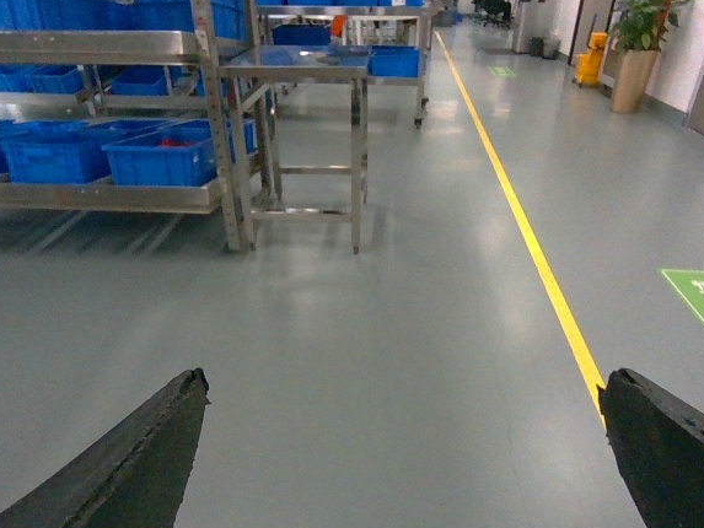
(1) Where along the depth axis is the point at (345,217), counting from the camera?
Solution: 212 centimetres.
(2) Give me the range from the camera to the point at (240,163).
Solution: 202 centimetres.
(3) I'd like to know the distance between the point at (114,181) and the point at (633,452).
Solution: 212 centimetres.
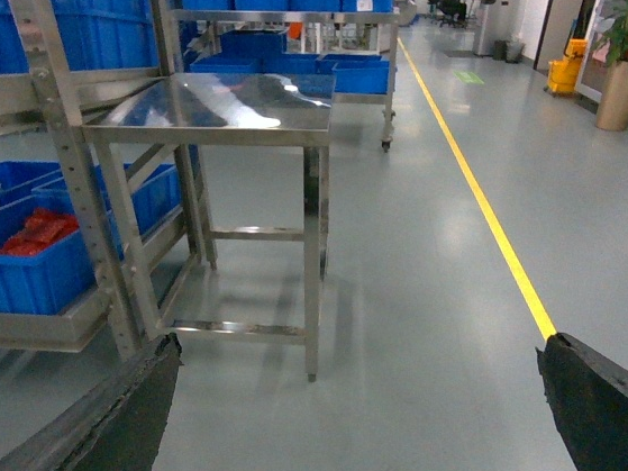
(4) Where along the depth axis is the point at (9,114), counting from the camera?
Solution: 86 centimetres.
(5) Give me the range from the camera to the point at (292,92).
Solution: 128 centimetres.
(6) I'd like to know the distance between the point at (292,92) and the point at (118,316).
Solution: 78 centimetres.
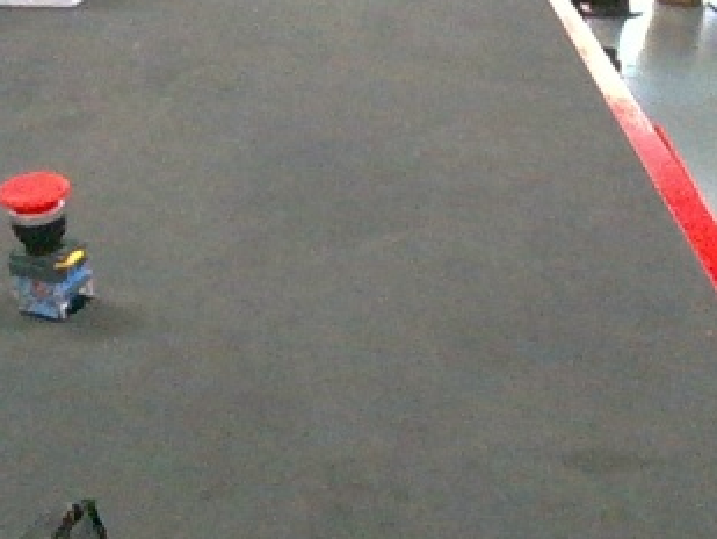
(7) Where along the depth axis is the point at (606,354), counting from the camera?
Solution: 52 centimetres.
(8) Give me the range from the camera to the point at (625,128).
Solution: 85 centimetres.
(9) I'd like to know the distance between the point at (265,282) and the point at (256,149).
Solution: 24 centimetres.
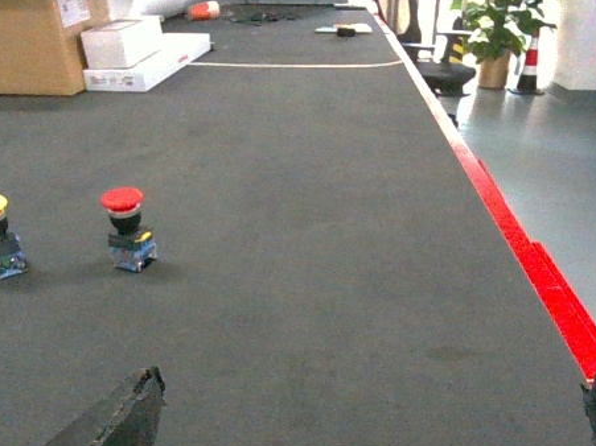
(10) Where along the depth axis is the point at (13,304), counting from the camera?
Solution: 50 centimetres.
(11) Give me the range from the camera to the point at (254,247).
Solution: 59 centimetres.
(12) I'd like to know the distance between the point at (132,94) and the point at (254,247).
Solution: 76 centimetres.
